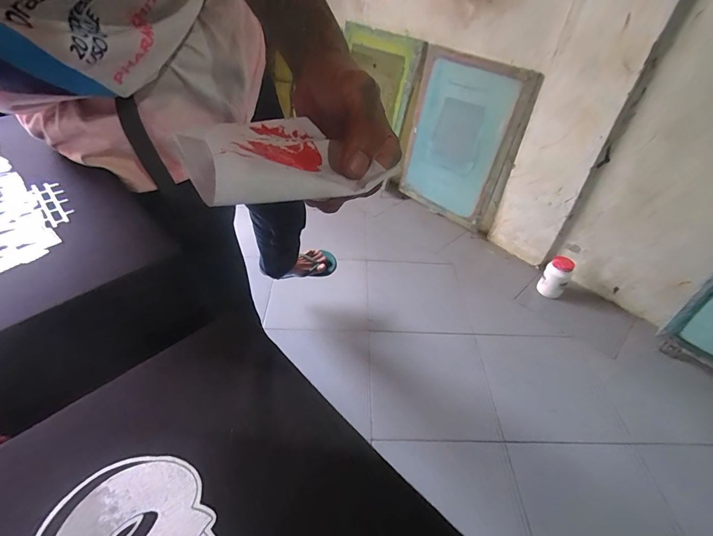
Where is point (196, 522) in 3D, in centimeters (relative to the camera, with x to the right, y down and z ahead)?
(-7.2, 11.5, 16.8)

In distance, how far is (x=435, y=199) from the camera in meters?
1.905

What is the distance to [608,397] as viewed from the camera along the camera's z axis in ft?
4.188

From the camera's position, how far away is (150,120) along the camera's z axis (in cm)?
41.0

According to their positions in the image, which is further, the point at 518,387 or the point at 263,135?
the point at 518,387

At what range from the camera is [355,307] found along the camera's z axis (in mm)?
1529

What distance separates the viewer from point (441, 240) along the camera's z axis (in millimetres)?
1919

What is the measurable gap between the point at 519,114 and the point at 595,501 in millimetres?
1328

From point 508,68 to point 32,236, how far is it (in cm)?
158.3

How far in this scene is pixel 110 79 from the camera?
30.6 centimetres

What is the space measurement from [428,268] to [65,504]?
1.722 meters

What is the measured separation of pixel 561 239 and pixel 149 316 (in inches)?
61.79

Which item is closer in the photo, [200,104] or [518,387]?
[200,104]

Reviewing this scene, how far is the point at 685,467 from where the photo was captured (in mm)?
1088

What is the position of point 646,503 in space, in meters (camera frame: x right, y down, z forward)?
(0.814, 0.660, 1.042)

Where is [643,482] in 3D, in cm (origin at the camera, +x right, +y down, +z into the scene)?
(83.2, 62.2, 107.7)

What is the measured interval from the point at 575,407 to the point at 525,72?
120.6 cm

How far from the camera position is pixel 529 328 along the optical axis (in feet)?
5.045

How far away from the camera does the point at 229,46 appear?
1.484 feet

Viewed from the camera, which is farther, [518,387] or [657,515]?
[518,387]

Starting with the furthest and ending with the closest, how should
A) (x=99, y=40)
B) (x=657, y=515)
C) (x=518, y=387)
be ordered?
(x=518, y=387) > (x=657, y=515) > (x=99, y=40)

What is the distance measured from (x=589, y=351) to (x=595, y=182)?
24.54 inches

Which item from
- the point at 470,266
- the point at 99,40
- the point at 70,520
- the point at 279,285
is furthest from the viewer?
the point at 470,266
